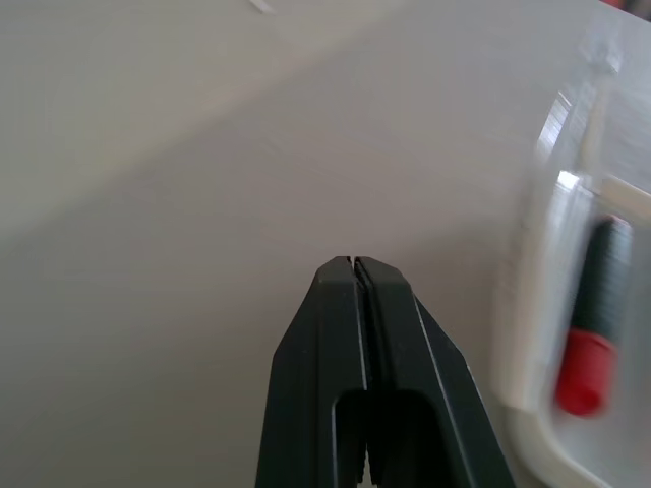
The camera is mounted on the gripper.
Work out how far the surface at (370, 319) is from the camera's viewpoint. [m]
0.070
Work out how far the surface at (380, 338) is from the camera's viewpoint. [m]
0.065
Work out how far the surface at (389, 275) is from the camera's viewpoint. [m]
0.079
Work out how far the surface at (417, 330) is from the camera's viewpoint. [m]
0.065
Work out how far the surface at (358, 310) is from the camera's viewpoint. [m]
0.070
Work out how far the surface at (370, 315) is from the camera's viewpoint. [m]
0.070
